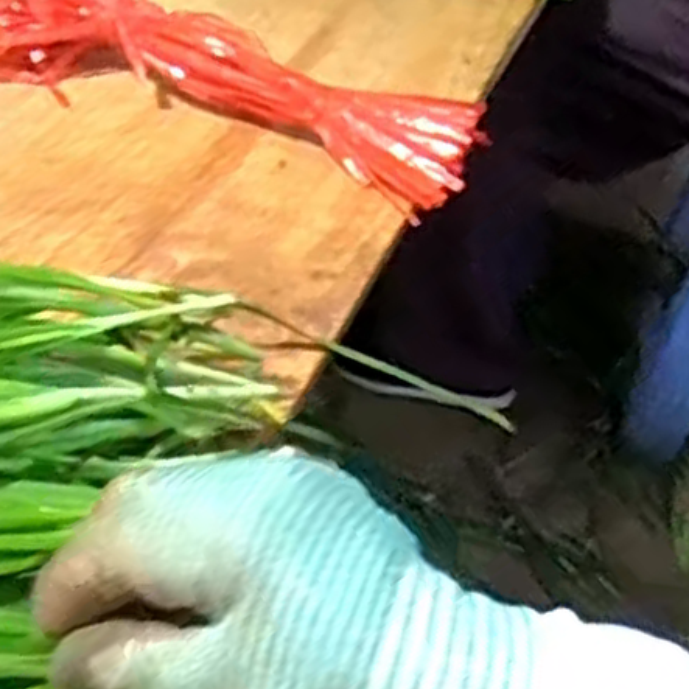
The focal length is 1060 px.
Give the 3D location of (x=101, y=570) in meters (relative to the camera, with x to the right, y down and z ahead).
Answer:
(-0.063, 0.058, 0.274)

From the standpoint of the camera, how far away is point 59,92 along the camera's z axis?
23.57 inches

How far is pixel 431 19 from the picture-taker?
730 millimetres

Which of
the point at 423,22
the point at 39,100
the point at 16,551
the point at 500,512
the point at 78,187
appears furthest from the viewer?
the point at 500,512

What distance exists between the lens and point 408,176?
0.541 metres

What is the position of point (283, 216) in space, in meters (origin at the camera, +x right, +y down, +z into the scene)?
(-0.031, -0.064, 0.532)

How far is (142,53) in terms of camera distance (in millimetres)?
587

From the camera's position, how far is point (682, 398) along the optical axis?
4.255ft

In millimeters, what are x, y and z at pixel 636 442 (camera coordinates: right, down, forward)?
(369, 123, 1349)

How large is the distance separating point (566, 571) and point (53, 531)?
94.7cm

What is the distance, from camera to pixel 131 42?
590 millimetres

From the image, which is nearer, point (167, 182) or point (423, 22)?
point (167, 182)

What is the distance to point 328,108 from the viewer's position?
55.8 centimetres

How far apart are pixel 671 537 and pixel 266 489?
1105mm

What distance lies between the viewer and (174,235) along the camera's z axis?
51.2 cm

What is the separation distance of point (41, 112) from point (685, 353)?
913 millimetres

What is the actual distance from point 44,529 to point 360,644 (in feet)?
0.363

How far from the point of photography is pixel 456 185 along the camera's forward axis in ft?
1.761

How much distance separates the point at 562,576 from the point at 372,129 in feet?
2.505

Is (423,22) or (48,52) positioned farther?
(423,22)

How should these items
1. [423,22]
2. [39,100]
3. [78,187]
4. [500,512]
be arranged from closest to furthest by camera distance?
[78,187] → [39,100] → [423,22] → [500,512]

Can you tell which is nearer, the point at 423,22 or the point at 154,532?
the point at 154,532

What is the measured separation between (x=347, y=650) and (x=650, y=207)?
1.193m
